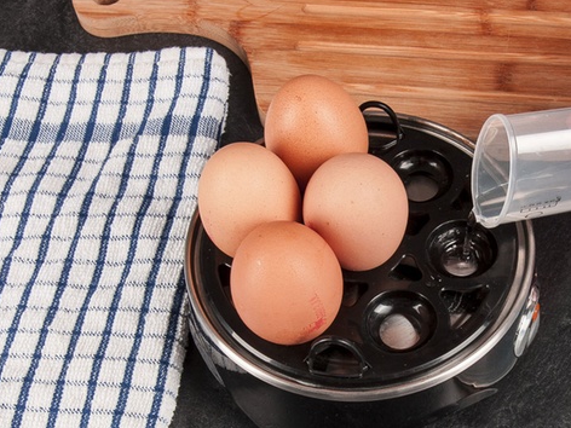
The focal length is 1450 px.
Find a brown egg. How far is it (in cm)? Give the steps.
Location: (286, 283)
Endpoints: (269, 223), (301, 342)
Size in the image = sqrt((301 - 269)^2 + (342 - 223)^2) = 123 px
Real size: about 4.8 cm
Distance from the camera = focal length * real size / size in the image = 1450 * 4.8 / 123 = 56.6 cm
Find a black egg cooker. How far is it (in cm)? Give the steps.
Location: (384, 314)
Endpoints: (246, 414), (529, 223)
Size in the image = sqrt((529 - 246)^2 + (414 - 223)^2) = 341 px
Real size: about 14.2 cm
Distance from the camera = focal length * real size / size in the image = 1450 * 14.2 / 341 = 60.4 cm
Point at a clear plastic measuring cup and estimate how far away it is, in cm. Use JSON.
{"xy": [558, 156], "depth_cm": 61.2}
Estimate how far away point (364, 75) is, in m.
0.735
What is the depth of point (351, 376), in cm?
57.7
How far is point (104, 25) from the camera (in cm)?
77.4
